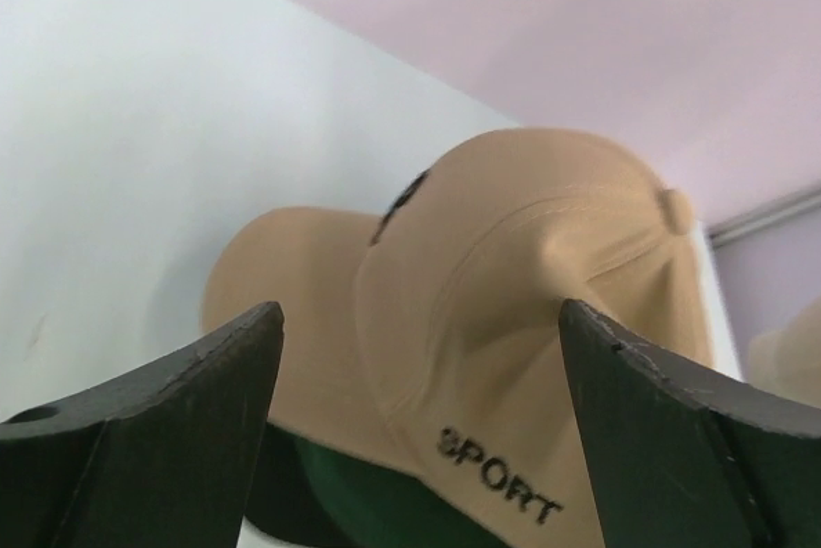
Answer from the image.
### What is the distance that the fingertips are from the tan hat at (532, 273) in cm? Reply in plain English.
Straight-line range from the fingertips to the tan hat at (532, 273): 3.5 cm.

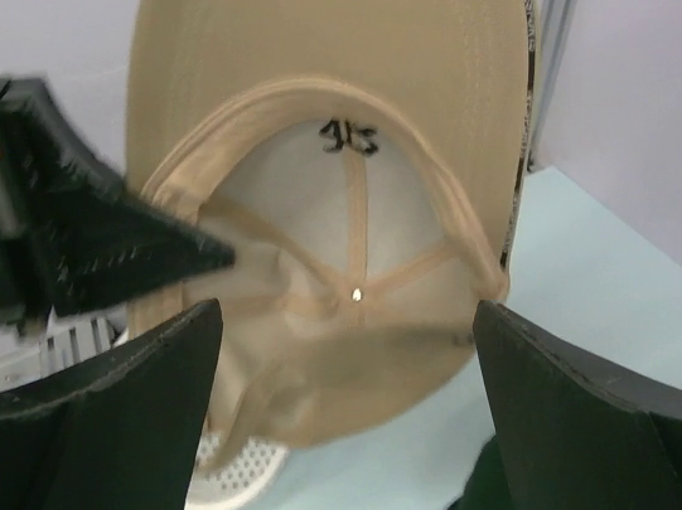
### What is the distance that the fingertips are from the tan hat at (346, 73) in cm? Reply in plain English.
Straight-line range from the fingertips to the tan hat at (346, 73): 11.4 cm.

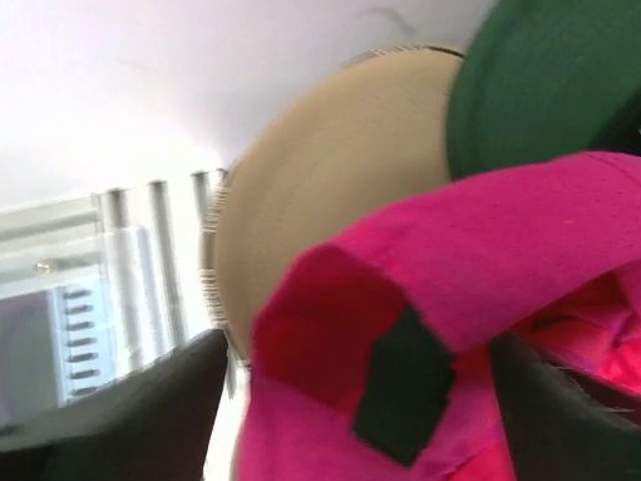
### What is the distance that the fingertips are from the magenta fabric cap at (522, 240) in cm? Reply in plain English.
Straight-line range from the fingertips to the magenta fabric cap at (522, 240): 5.8 cm.

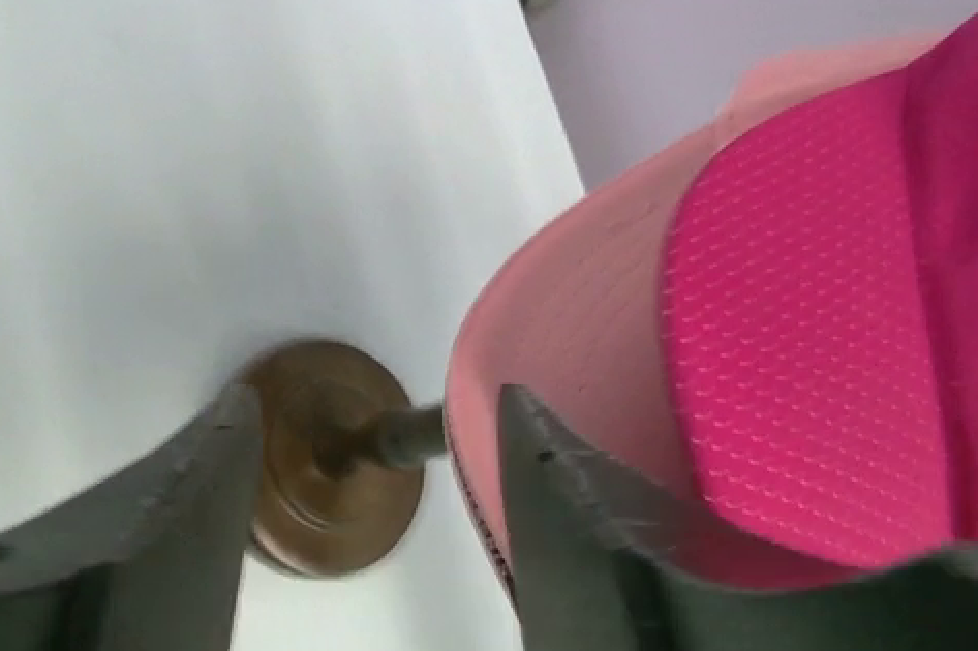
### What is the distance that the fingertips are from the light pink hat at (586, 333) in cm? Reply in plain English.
Straight-line range from the fingertips to the light pink hat at (586, 333): 4.7 cm.

